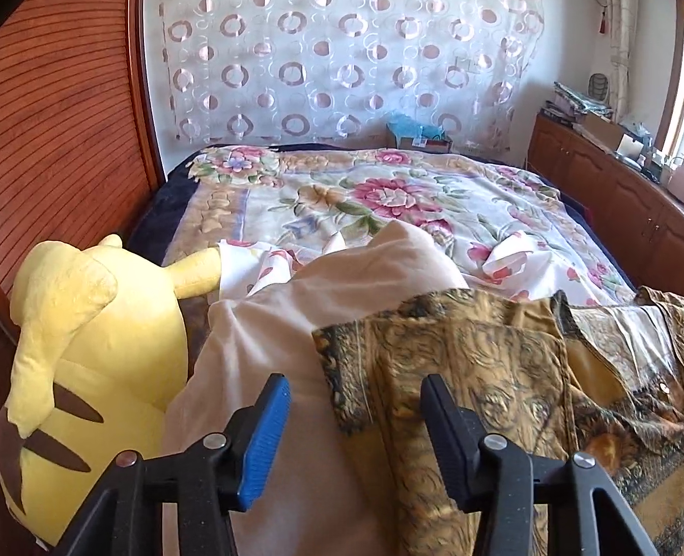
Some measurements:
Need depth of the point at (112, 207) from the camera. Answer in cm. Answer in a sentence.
Its depth is about 60.6 cm.

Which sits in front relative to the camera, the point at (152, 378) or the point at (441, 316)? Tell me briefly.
The point at (441, 316), by the look of it.

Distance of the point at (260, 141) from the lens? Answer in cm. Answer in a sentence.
The depth is 158.9 cm.

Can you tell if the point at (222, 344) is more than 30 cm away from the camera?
nope

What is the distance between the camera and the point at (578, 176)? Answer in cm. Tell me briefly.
Close to 127.7 cm.

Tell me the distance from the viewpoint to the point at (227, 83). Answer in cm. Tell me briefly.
Somewhere near 133.7 cm.

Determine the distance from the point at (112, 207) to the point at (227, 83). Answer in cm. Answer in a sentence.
My estimate is 111.6 cm.

